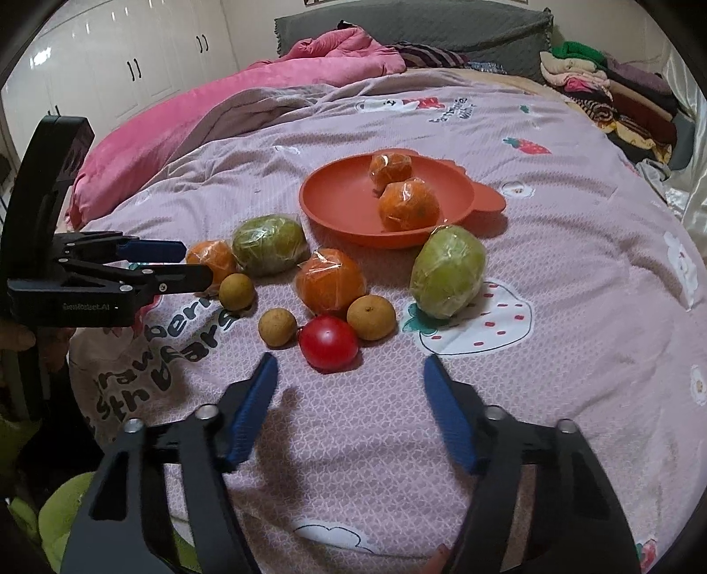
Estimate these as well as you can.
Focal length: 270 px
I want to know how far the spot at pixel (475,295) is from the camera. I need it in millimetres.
~138mm

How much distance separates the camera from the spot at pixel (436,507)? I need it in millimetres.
~79mm

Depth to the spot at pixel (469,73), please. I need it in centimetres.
~92.4cm

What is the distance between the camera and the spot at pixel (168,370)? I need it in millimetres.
~135mm

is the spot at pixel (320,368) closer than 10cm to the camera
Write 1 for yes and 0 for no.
0

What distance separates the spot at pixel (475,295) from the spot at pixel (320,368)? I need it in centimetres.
~9.3cm

